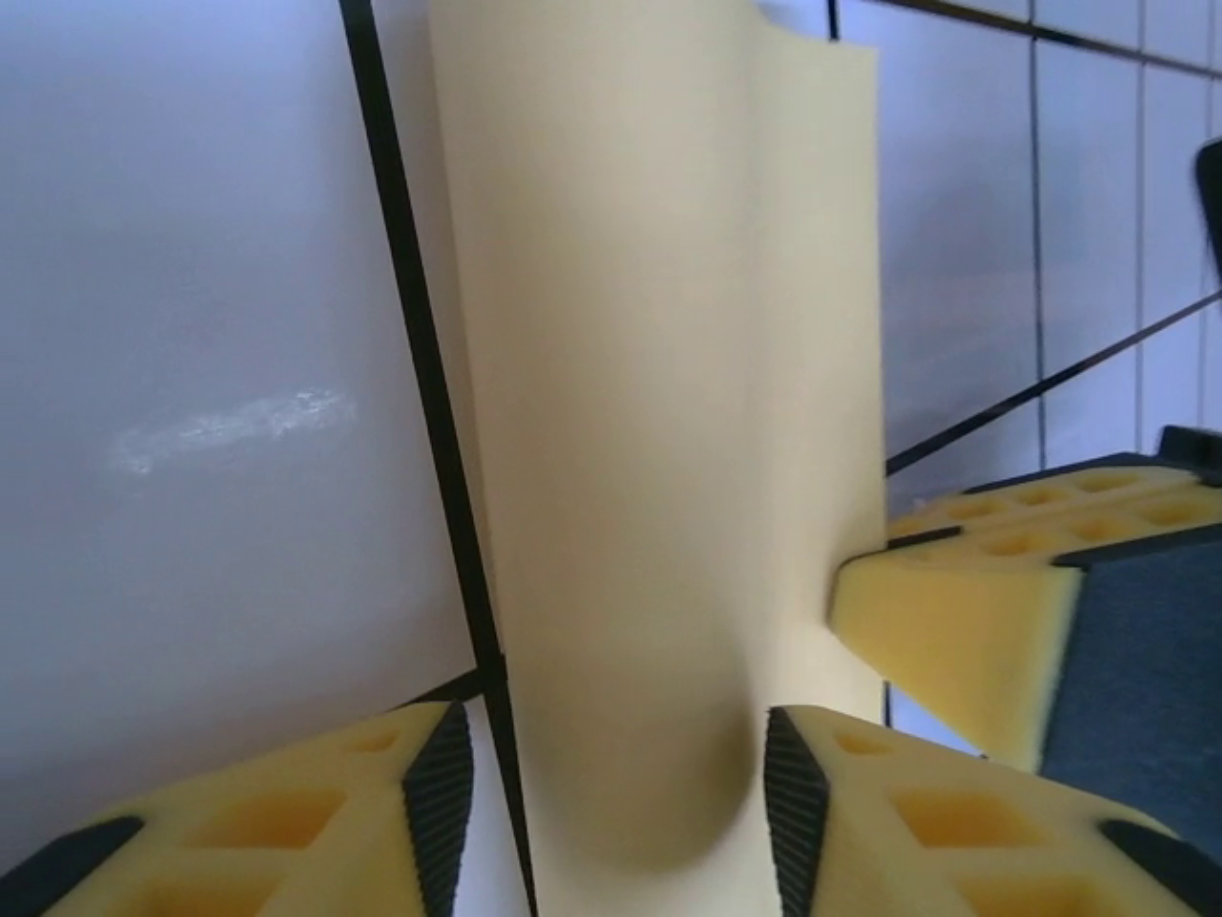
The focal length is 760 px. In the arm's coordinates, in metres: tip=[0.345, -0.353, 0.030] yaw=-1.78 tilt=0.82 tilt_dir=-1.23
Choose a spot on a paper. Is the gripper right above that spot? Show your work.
Paper: pixel (659, 163)
Going straight down, the gripper lands at: (618, 738)
Offset right in the image ~ -0.001 m
Offset up in the image ~ 0.067 m
Image right, in the arm's axes = (cos(yaw), sin(yaw)) = (cos(-1.78), sin(-1.78)) = (-0.208, -0.978)
Image up, in the arm's axes = (-sin(yaw), cos(yaw)) = (0.978, -0.208)
Move = offset right * image right + offset up * image up = -0.001 * (-0.208, -0.978) + 0.067 * (0.978, -0.208) = (0.066, -0.013) m
Target = tip + move = (0.345, -0.353) + (0.066, -0.013) = (0.411, -0.366) m
Distance to move = sqrt(0.066**2 + (-0.013)**2) = 0.067 m
Lined up (within 0.02 m)? 0.067 >= 0.02, so no
